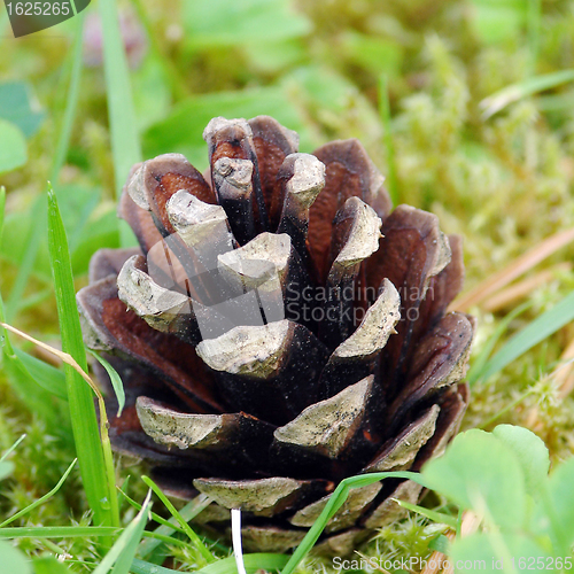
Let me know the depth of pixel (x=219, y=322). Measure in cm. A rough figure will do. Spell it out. ten centimetres
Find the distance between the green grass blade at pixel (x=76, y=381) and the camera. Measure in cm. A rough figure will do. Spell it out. ten centimetres
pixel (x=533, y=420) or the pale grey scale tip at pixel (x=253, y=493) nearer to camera the pale grey scale tip at pixel (x=253, y=493)
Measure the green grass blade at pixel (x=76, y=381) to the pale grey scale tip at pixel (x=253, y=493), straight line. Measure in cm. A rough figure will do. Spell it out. two centimetres
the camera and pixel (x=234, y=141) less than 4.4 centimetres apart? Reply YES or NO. NO
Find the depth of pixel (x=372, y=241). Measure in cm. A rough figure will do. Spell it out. ten centimetres
